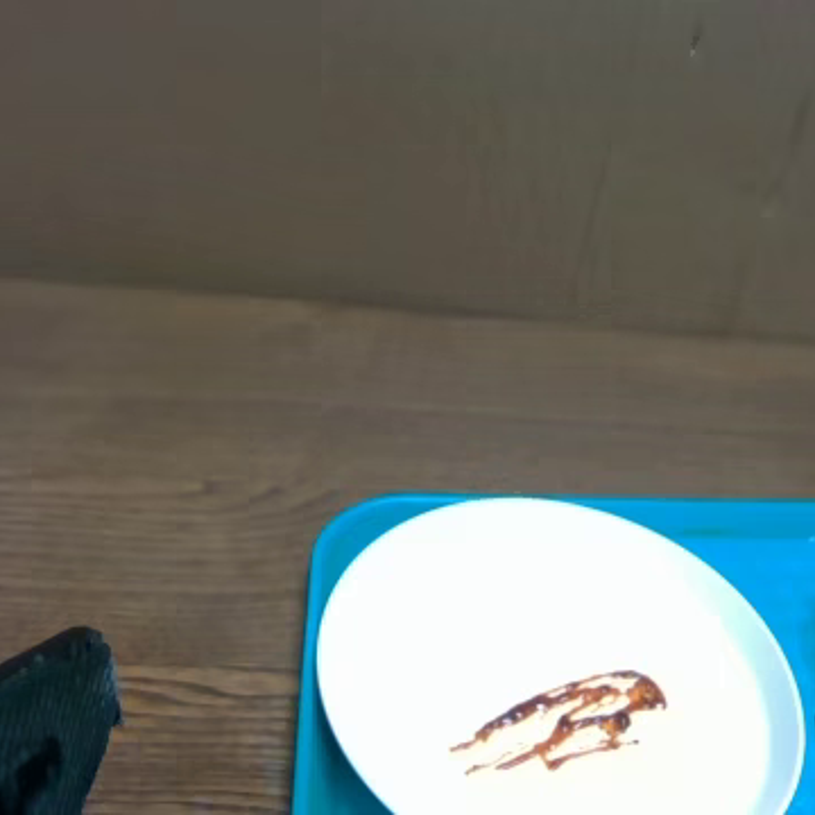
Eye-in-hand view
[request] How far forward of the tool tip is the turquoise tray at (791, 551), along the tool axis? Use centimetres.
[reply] Something like 24.7 cm.
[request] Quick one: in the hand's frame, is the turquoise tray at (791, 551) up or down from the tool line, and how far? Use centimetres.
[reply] You'd move 16.7 cm down.
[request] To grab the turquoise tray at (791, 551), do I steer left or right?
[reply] For the turquoise tray at (791, 551), it's right.
